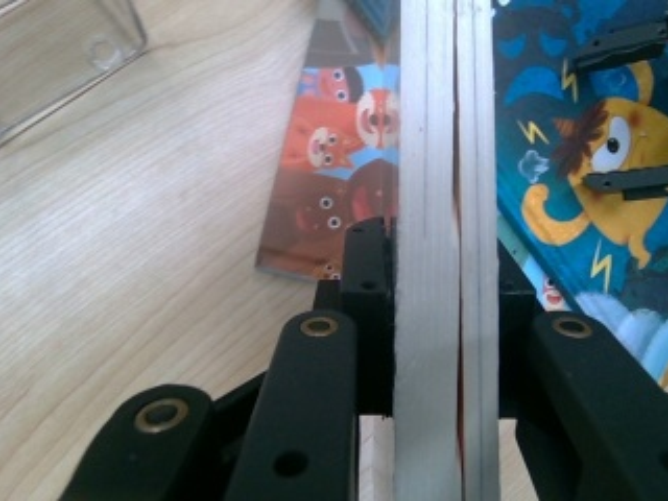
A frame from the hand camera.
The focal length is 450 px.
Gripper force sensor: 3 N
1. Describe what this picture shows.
A black gripper holds thin, pale-edged books upright above a light wooden table, with colorful cartoon-covered books and part of a clear plastic container around it.
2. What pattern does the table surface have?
Light wood grain
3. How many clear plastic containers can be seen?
One
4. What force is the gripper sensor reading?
3 N
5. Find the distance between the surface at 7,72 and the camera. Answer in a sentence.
That's 21.3 centimetres.
